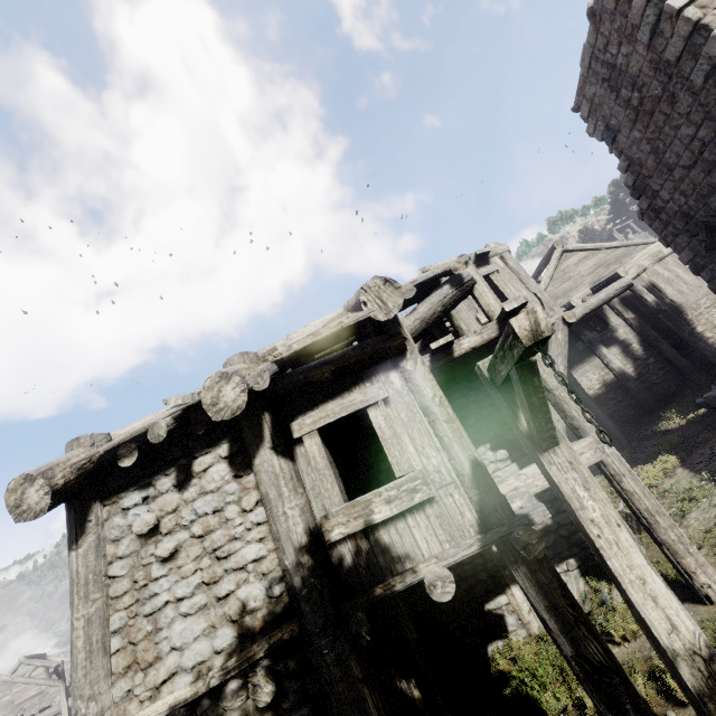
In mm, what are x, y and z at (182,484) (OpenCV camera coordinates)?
(-2287, 1658, 4676)

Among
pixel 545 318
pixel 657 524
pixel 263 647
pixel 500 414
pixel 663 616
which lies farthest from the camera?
pixel 500 414

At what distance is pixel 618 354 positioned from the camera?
1634cm

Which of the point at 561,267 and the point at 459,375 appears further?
the point at 561,267

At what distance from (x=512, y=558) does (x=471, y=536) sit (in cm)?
45

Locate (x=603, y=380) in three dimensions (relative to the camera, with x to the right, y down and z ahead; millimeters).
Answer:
(11071, 1034, 16141)

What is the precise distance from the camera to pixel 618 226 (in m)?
44.9

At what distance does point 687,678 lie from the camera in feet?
7.97

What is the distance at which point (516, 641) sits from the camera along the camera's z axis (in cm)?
729

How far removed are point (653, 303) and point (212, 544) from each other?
58.3ft

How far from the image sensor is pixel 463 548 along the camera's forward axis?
12.6ft

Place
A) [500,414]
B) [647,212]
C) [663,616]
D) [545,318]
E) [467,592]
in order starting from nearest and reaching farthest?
[545,318] < [663,616] < [467,592] < [500,414] < [647,212]

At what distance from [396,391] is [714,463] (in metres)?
9.58

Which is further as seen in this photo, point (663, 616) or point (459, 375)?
point (459, 375)

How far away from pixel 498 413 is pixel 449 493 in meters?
5.29

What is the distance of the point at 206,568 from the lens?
4.23 meters

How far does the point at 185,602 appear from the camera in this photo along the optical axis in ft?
13.5

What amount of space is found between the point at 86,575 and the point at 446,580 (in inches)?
167

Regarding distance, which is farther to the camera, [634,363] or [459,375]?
[634,363]

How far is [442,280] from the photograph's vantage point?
10.2 meters

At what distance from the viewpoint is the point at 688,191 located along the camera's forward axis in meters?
9.84

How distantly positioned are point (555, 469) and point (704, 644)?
54.4 inches

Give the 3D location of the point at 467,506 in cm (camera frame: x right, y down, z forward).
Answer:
(126, 171, 412)
